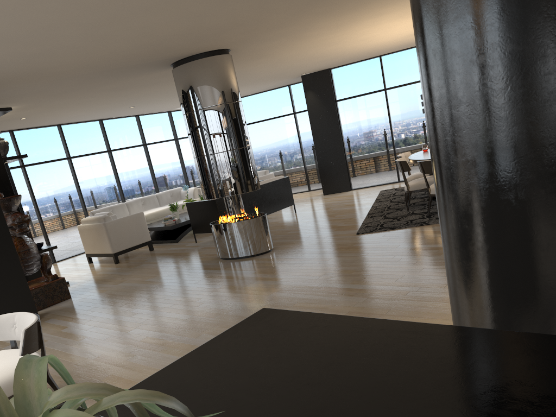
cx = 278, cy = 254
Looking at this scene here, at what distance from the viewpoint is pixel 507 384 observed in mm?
742

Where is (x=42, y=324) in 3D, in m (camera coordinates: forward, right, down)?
(5.61, -2.76, 0.83)

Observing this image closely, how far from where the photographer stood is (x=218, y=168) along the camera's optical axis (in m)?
6.43

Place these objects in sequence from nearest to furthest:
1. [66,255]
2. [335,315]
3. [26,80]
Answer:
[335,315] → [26,80] → [66,255]

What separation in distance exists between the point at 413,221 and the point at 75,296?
4.82 metres

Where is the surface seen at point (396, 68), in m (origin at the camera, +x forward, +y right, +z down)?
(10.18, 2.51, -3.95)

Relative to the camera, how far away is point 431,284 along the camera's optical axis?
4.24m

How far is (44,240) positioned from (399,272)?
791 cm

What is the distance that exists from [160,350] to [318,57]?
6467mm

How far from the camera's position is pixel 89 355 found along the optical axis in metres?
4.31

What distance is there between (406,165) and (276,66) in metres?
3.14

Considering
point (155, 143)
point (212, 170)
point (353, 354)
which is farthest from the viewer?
point (155, 143)

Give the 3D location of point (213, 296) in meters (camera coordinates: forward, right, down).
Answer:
(5.28, -0.71, 0.46)

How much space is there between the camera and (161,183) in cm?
1203

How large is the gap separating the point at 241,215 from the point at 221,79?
1805 millimetres

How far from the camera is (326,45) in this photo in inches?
295

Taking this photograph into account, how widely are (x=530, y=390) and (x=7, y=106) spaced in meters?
7.81

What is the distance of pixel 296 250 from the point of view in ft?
21.5

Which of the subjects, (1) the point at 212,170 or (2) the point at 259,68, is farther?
(2) the point at 259,68

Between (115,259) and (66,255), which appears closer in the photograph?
(115,259)

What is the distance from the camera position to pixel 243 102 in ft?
41.3

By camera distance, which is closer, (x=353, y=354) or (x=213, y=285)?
(x=353, y=354)

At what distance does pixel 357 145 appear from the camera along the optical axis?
428 inches
